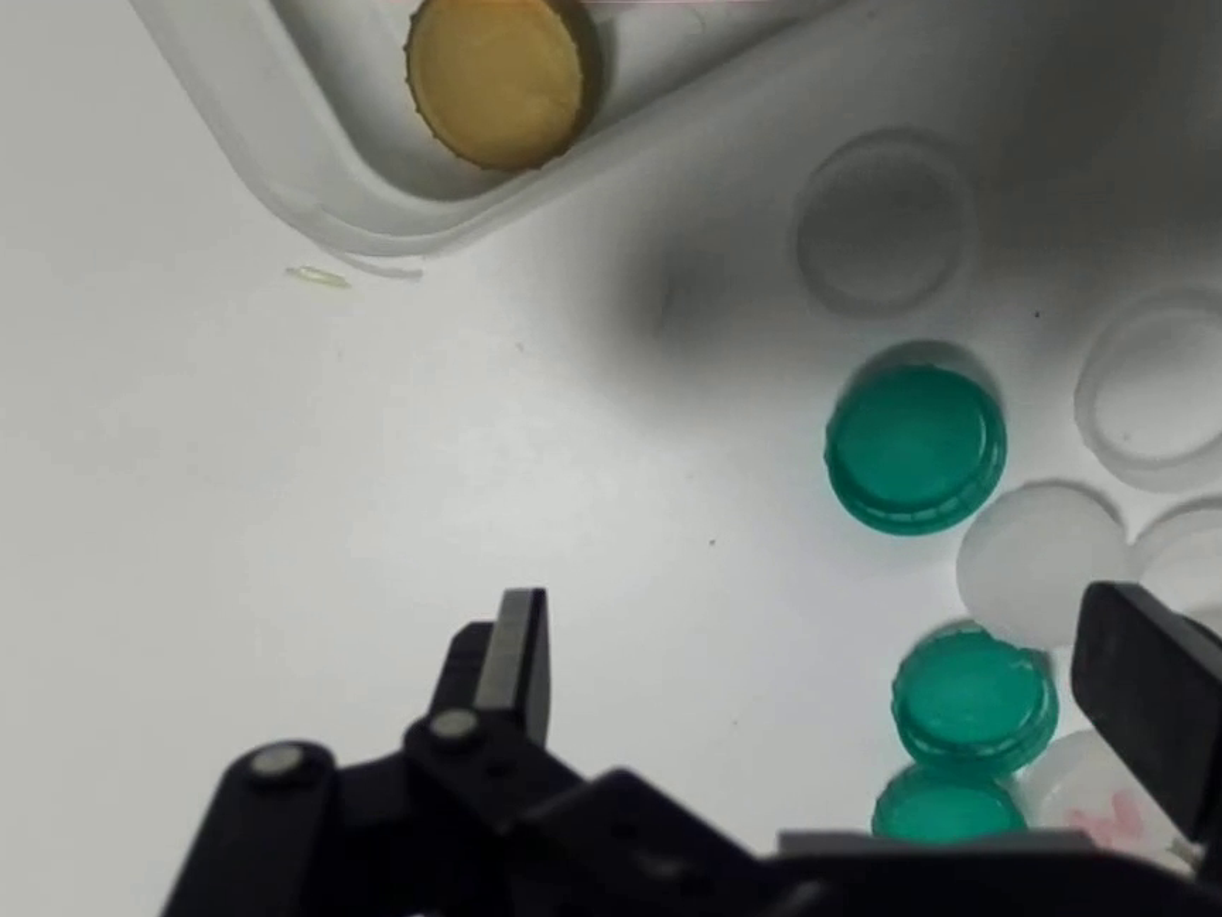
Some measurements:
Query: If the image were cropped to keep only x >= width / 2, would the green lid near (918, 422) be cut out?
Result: no
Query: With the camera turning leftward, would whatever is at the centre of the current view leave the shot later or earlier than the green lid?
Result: later
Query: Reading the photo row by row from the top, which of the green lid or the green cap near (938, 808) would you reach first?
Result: the green lid
